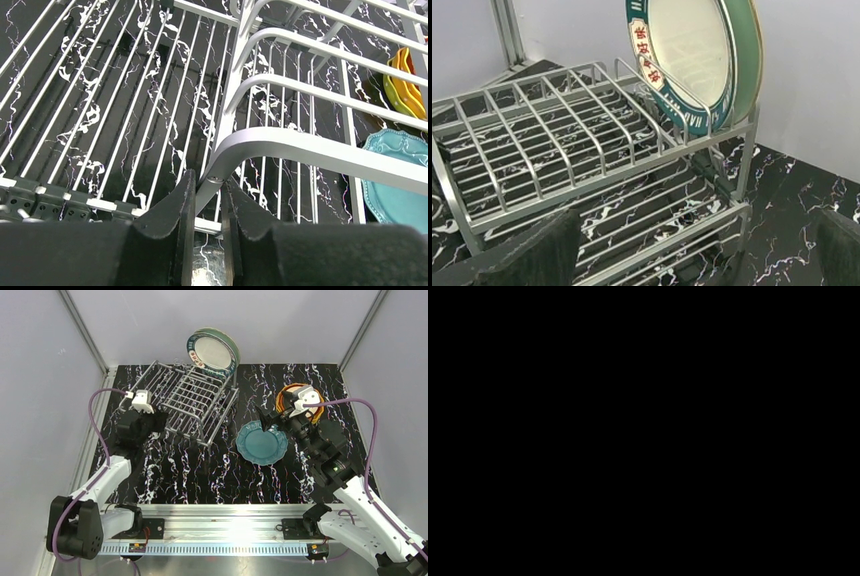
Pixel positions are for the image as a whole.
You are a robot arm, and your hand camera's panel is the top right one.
from the fingertips, is the mint green plate at <746, 9> under 100 mm away
(Y/N)
N

